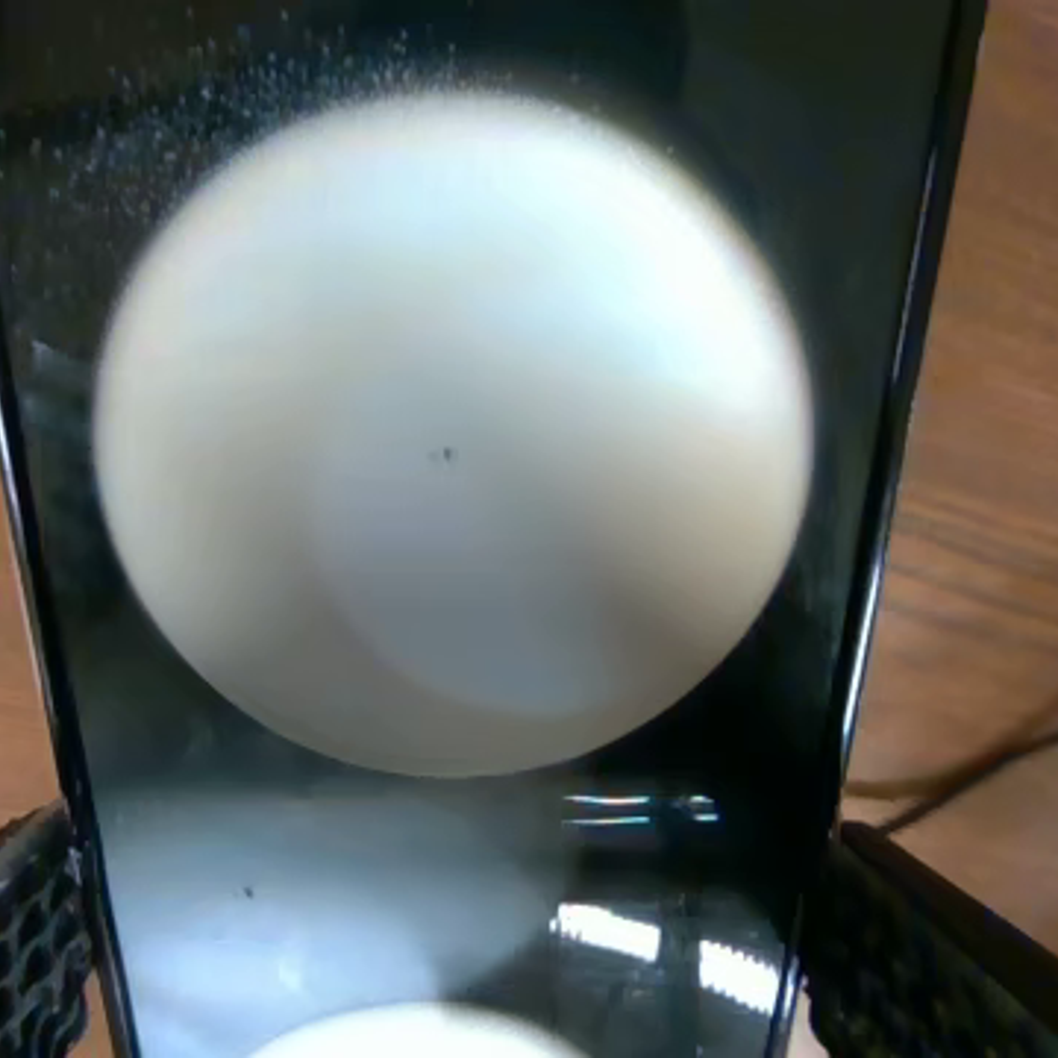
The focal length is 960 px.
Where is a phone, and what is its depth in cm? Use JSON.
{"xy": [562, 897], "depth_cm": 9.3}
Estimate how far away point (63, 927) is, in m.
0.085
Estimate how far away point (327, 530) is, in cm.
7.7
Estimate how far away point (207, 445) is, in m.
0.075
